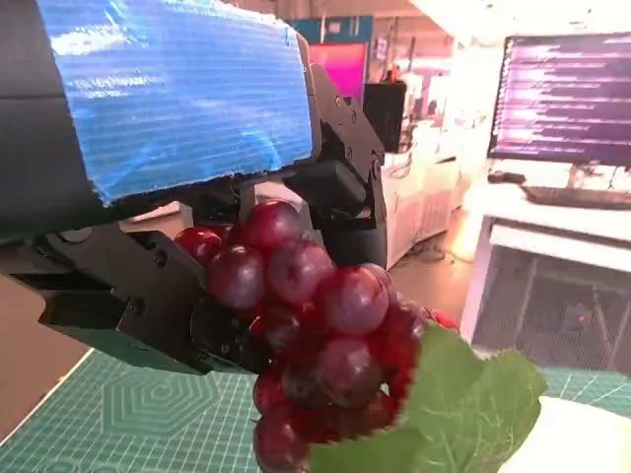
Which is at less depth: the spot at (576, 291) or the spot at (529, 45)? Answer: spot at (529, 45)
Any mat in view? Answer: Yep.
